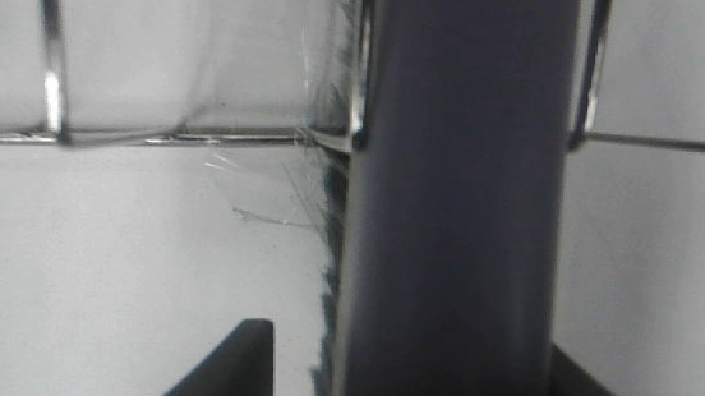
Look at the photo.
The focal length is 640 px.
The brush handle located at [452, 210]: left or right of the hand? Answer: Right.
